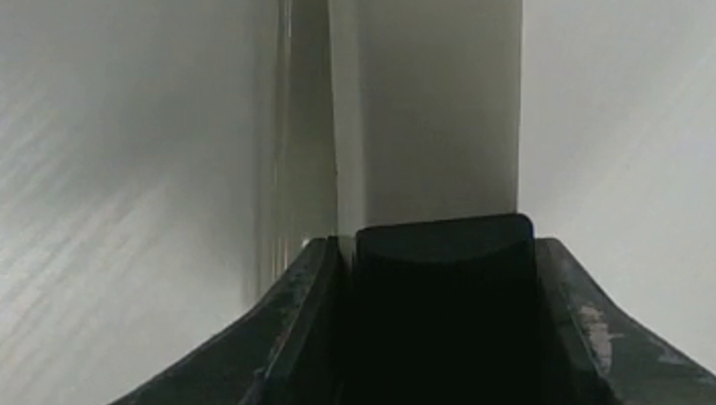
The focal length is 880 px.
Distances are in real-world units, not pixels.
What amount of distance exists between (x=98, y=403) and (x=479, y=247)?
0.324ft

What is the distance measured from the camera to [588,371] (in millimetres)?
90

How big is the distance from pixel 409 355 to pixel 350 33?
0.147 feet

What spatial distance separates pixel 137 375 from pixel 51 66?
6.6 centimetres

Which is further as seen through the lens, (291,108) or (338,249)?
(291,108)

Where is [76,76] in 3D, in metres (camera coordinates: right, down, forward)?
(-0.048, -0.022, 0.157)

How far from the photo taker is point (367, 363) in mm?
122

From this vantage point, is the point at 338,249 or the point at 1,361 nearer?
the point at 338,249

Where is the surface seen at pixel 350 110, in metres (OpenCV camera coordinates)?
(-0.001, -0.013, 0.123)

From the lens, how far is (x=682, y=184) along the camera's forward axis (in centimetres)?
23.3

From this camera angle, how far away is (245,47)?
168mm

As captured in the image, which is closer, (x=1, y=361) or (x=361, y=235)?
(x=361, y=235)

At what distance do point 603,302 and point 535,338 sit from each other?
0.055 feet

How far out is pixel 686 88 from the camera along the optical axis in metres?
0.22

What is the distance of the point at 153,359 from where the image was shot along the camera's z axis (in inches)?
7.33

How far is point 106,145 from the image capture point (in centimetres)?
16.5

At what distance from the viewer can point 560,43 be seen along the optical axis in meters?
0.20

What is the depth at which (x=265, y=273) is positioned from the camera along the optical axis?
18.9 centimetres

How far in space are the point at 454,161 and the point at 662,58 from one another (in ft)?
0.36

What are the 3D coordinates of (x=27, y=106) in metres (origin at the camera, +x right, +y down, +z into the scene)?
(-0.056, -0.017, 0.156)
